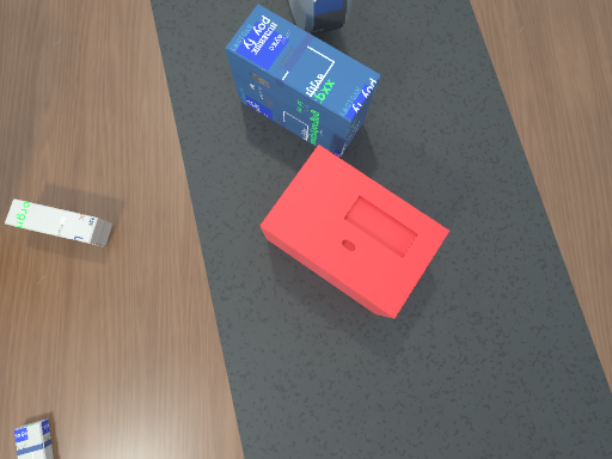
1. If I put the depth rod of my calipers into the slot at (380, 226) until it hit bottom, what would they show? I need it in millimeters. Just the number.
4
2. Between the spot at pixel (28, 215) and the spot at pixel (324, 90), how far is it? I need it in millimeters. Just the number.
225
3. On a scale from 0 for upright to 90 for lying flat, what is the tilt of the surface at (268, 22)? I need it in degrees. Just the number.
90
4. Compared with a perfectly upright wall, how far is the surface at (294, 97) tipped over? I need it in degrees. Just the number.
1
